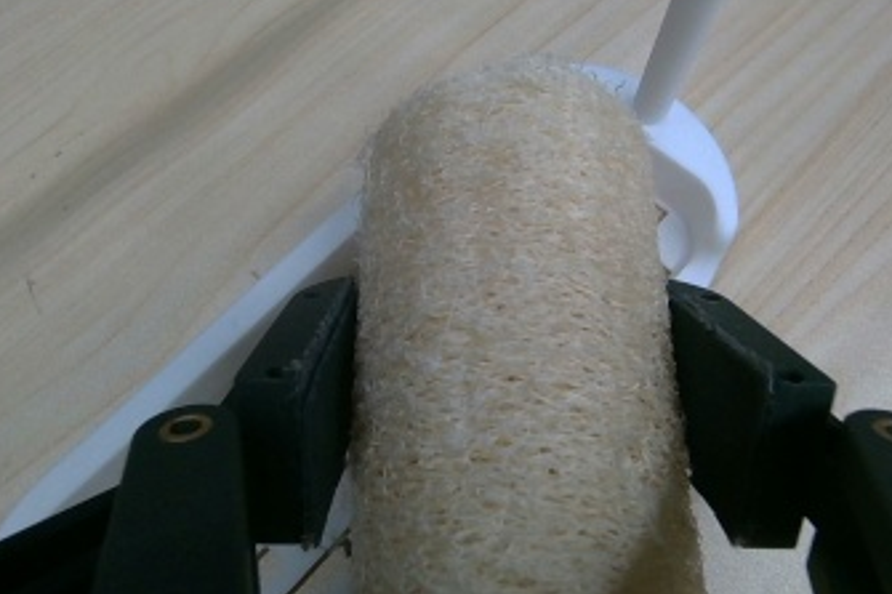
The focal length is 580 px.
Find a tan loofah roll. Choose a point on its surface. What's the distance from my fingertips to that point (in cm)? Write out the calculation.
Where the fingertips would meet: pixel (502, 323), depth ≈ 11.4 cm
Tan loofah roll: pixel (515, 336), depth ≈ 6.0 cm
Ahead = object depth - fingertip depth = 6.0 - 11.4 = -5.4 cm
Right of the fingertips ≈ -0.3 cm
Down from the fingertips ≈ -0.2 cm
Straight-line distance = √(ahead² + right² + down²) = √((-5.4)² + (-0.3)² + (-0.2)²) = 5.4 cm
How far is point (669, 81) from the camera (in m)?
0.109
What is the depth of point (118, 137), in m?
0.143
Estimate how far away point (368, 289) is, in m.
0.076
